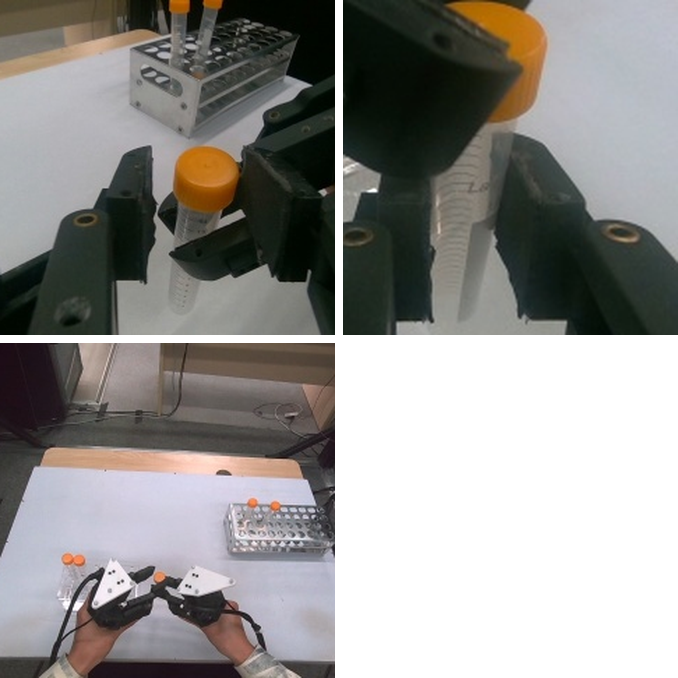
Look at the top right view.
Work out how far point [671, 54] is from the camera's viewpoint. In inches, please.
13.6 inches
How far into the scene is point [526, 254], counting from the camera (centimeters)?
8.3 centimeters
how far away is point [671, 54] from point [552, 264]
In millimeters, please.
301 millimeters
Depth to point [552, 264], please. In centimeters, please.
8.3 centimeters
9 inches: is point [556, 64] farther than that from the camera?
yes
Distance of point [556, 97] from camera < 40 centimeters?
yes
